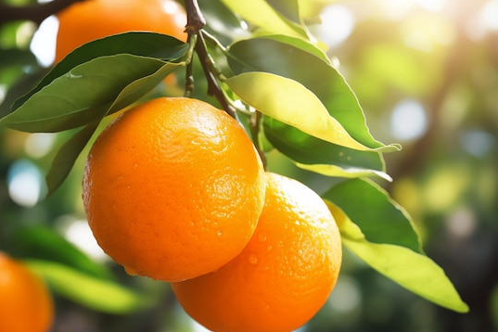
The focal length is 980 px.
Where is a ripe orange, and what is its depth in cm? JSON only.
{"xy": [173, 188], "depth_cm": 37.6}
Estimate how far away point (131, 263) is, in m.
0.39
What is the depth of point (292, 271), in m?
0.41
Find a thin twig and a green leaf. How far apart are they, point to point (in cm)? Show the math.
Thin twig: at (212, 76), depth ≈ 42.8 cm
Green leaf: at (82, 95), depth ≈ 39.2 cm
Offset across the image ≈ 5.4 cm
Depth offset = 42.8 − 39.2 = 3.6 cm
Total distance = √(offset across the image² + depth offset²) = √(5.4² + 3.6²) = 6.5 cm
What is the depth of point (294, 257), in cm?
41.0
